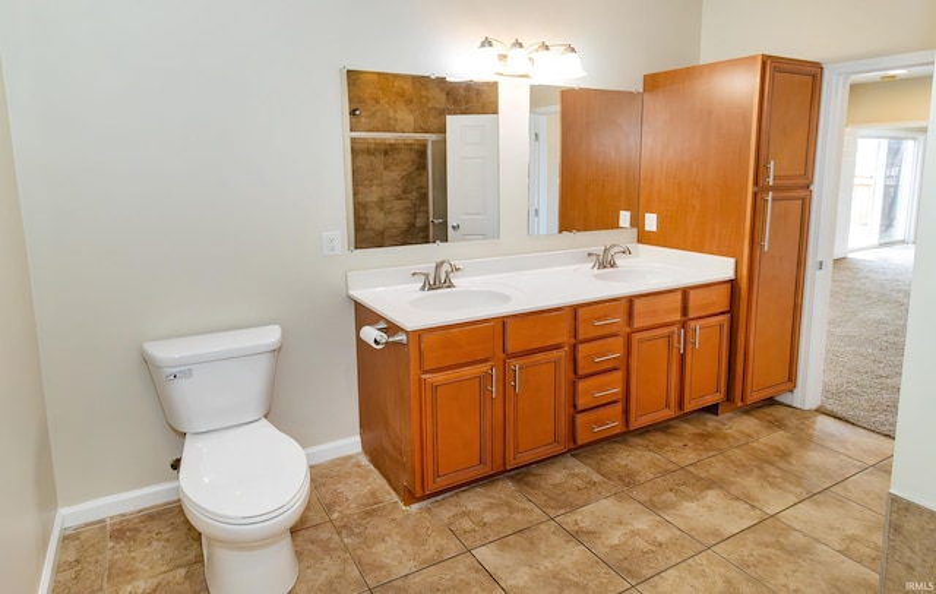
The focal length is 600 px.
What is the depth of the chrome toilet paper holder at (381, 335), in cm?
242.6
